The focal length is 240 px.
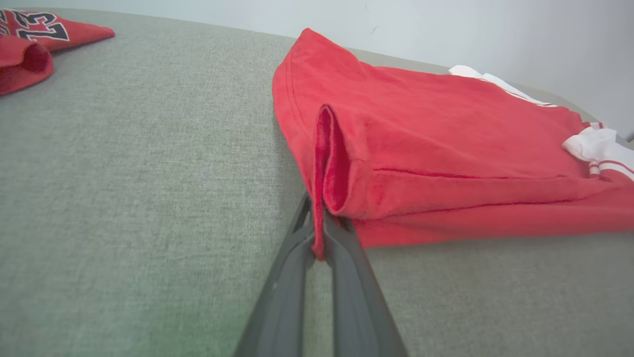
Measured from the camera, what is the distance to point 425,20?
49.8 cm

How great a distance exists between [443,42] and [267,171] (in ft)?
1.975

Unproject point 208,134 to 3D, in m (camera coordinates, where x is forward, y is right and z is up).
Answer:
(0.154, -0.070, 0.036)

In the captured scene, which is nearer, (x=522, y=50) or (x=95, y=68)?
(x=95, y=68)

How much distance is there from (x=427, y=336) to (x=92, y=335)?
0.465 ft

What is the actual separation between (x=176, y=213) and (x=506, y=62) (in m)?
0.808

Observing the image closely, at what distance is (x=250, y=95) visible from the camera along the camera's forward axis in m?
0.189

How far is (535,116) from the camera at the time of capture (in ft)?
0.950

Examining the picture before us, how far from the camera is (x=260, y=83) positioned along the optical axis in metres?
0.205

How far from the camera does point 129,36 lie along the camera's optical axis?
22.6 centimetres

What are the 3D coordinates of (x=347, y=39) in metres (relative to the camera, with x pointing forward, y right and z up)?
(0.503, 0.064, 0.318)

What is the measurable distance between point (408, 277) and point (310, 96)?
155 mm

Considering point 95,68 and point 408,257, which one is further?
point 95,68

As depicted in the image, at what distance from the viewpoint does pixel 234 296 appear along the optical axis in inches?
4.11

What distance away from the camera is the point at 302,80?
217mm

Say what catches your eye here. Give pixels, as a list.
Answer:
- red hem (326, 163)

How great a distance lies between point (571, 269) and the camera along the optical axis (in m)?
0.157

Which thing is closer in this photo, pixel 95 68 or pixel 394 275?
pixel 394 275
